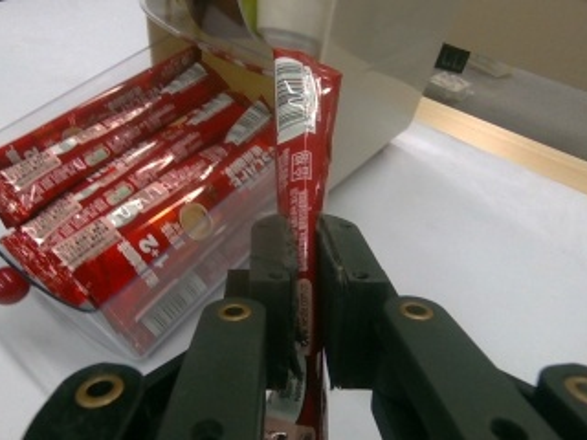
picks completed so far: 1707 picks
please estimate depth for the single red sachet near x=298, y=165
Tell me briefly.
Answer:
10.8 centimetres or so.
I'd like to know the distance between point x=318, y=378 and point x=329, y=222. Tell me briefly.
Answer:
Looks like 3.5 centimetres.
Now find how far point x=406, y=158 is from point x=298, y=358. Tell me briefly.
Answer:
About 27.5 centimetres.
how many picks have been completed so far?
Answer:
1707 picks have been completed so far.
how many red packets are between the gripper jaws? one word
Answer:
One
need distance point x=136, y=65 to the single red sachet near x=298, y=165
Tell me briefly.
Answer:
About 17.2 centimetres.
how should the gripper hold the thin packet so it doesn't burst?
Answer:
Gently, with light squeeze force
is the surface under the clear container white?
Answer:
Yes, it's white
